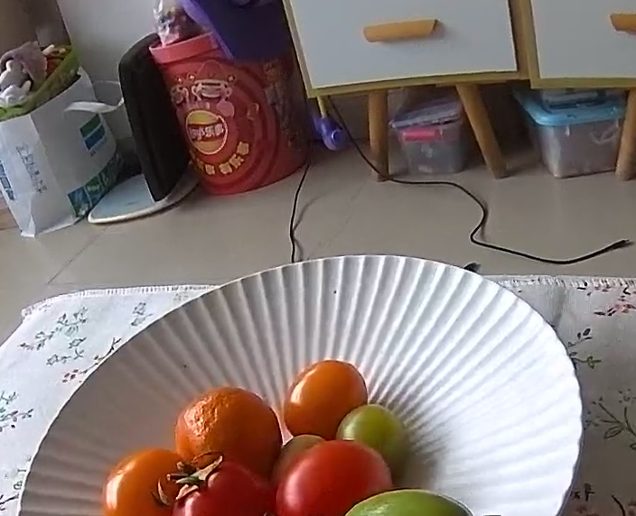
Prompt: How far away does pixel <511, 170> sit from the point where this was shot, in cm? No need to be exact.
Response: 115 cm.

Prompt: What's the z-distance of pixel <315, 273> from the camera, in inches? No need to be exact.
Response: 12 in.

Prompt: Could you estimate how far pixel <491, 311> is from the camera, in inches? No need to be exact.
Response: 10 in.

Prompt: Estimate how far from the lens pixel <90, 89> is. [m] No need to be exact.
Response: 1.50 m.

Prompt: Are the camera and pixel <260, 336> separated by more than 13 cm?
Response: Yes.

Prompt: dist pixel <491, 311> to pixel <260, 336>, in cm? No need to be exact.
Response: 10 cm.

